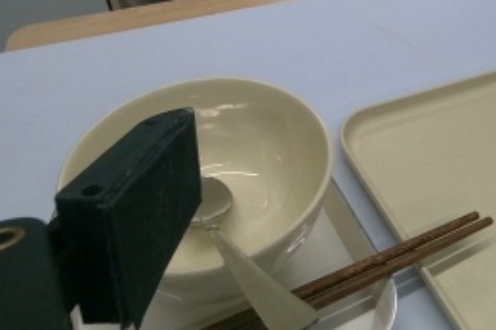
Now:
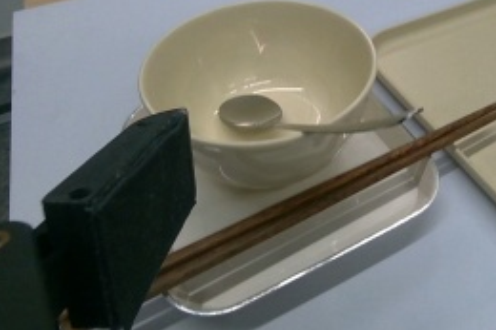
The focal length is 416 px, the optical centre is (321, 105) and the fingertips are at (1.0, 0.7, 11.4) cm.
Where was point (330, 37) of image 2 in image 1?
[291, 124]
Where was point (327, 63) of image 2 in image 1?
[286, 153]
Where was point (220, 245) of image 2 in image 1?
out of view
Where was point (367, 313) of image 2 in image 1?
out of view
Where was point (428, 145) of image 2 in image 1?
[389, 263]
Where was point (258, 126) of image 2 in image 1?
[205, 223]
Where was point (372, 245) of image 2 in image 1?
out of view
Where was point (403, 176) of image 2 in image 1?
[359, 295]
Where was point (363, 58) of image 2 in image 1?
[320, 153]
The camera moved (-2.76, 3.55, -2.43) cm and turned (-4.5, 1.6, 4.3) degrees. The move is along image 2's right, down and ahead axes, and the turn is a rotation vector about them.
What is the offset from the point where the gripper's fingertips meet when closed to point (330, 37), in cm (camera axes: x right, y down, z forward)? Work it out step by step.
Same point in image 1: (291, 124)
Lens distortion: small
Corrected for the turn = (291, 124) rotated by (4.5, -1.6, -4.3) degrees = (280, 94)
Disparity in y = 94 - 37 = 57 px
Pixels from centre = 94 - 105 = -11 px
Depth = (focal length · move down - pixels from centre · move ahead) / disparity = (416 · 3.55 - (-11) · (-2.43)) / 57 = (1476.8 - 26.73) / 57 = 1450.07 / 57 = 25.4 cm
Right of the camera = (x - centre x) · depth / focal length = (330 - 321) · 25.4 / 416 = 0.5 cm
Down from the camera = (y - centre y) · depth / focal length = (37 - 105) · 25.4 / 416 = -4.2 cm
Offset = (right, down, depth) - fingertips = (0.5, -4.2, 25.4) - (1.0, 0.7, 11.4) = (-0.5, -4.9, 14.0) cm
Would the fingertips close on that exact spot? no
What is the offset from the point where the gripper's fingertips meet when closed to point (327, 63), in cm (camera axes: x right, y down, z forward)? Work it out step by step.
Same point in image 1: (286, 153)
Lens distortion: small
Corrected for the turn = (286, 153) rotated by (4.5, -1.6, -4.3) degrees = (277, 123)
Disparity in y = 123 - 63 = 60 px
Pixels from centre = 123 - 105 = 18 px
Depth = (focal length · move down - pixels from centre · move ahead) / disparity = (416 · 3.55 - 18 · (-2.43)) / 60 = (1476.8 - (-43.74)) / 60 = 1520.54 / 60 = 25.3 cm
Right of the camera = (x - centre x) · depth / focal length = (327 - 321) · 25.3 / 416 = 0.4 cm
Down from the camera = (y - centre y) · depth / focal length = (63 - 105) · 25.3 / 416 = -2.6 cm
Offset = (right, down, depth) - fingertips = (0.4, -2.6, 25.3) - (1.0, 0.7, 11.4) = (-0.6, -3.3, 13.9) cm
Would the fingertips close on that exact spot? no
